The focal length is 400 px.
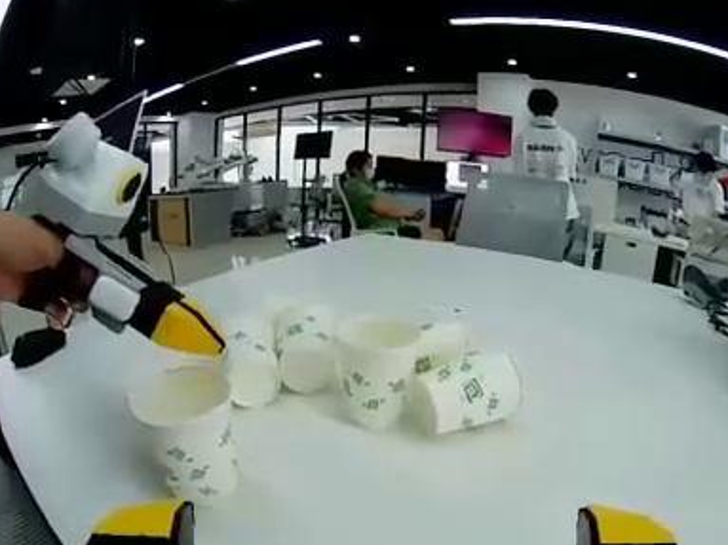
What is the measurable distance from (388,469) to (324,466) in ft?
0.166

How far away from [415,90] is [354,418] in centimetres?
565.4

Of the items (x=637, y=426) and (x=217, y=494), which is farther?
(x=637, y=426)

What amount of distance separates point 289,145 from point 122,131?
5184mm

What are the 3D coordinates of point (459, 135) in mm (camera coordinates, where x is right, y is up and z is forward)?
(731, 1092, 2968)

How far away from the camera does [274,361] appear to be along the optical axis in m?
0.368

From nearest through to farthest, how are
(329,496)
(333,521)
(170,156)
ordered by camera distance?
(333,521) → (329,496) → (170,156)

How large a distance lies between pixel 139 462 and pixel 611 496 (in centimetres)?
38.2

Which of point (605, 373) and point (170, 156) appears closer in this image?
point (605, 373)

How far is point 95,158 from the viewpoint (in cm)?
22.3

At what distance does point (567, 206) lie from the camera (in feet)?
4.860

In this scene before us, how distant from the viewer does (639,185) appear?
154.33 inches

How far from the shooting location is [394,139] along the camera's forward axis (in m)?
5.406

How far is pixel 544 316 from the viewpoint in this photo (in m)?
0.626

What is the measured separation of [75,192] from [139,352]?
314 mm

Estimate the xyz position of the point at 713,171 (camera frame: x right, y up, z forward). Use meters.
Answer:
(3.351, 1.120, 2.697)

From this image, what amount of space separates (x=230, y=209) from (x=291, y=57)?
92.55 inches

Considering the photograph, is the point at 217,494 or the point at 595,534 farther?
the point at 217,494

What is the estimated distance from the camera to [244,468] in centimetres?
27.5

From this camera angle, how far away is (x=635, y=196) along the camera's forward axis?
13.120ft

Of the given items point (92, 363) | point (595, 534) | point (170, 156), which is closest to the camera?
point (595, 534)

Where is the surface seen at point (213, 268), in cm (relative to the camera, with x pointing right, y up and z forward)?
(-148.9, 6.1, 378.8)

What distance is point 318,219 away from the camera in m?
5.045
